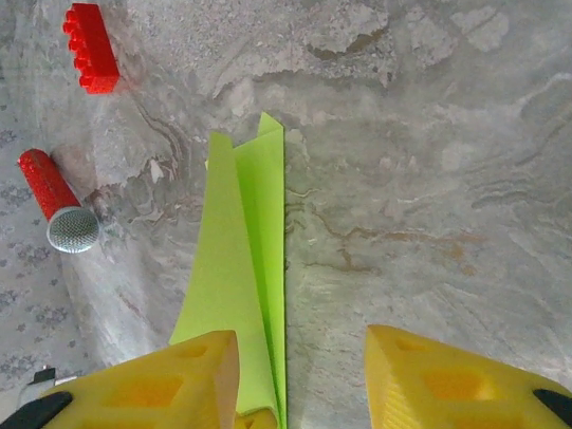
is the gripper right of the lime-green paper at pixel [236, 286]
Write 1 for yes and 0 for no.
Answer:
1
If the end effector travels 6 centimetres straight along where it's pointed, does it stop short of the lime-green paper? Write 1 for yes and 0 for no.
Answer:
1
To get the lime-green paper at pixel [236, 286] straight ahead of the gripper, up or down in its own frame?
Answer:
down
